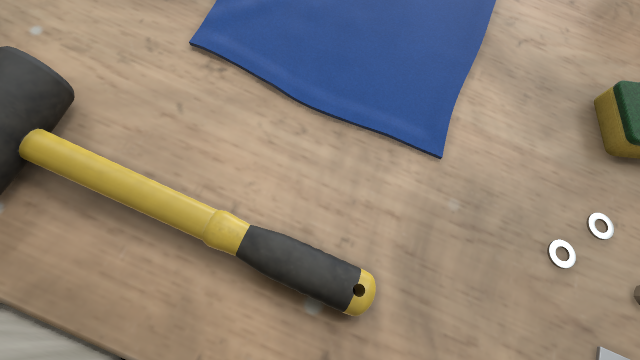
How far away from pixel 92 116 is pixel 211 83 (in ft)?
0.32

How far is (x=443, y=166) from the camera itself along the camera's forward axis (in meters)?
0.34

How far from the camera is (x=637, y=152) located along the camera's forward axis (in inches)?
14.28

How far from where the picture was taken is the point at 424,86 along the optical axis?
36.8cm

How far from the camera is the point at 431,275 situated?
12.15 inches

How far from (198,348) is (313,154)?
0.553ft

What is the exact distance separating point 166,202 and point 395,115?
0.670 ft

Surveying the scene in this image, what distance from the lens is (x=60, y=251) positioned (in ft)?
0.91

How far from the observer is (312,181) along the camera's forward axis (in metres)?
0.32

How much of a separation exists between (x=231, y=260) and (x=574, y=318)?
27.2 centimetres

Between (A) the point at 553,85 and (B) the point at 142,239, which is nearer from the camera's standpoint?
(B) the point at 142,239

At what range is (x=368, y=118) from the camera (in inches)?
13.59

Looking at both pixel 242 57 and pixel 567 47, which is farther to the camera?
pixel 567 47

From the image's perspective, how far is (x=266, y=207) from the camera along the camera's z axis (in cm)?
31.0

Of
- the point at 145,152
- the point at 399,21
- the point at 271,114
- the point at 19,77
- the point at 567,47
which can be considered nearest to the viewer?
the point at 19,77

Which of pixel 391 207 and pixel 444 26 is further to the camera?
pixel 444 26

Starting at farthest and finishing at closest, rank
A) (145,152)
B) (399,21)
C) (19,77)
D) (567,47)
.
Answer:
(567,47) > (399,21) > (145,152) > (19,77)

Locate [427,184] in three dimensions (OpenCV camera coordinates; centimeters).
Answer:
(9.2, 0.4, 33.6)

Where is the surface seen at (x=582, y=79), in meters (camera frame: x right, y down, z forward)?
(0.268, -0.103, 0.403)

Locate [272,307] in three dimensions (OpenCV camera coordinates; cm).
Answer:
(-3.4, 9.2, 28.4)

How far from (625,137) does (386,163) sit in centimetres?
21.9

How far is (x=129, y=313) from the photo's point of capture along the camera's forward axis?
270 millimetres

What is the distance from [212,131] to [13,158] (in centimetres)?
13.4
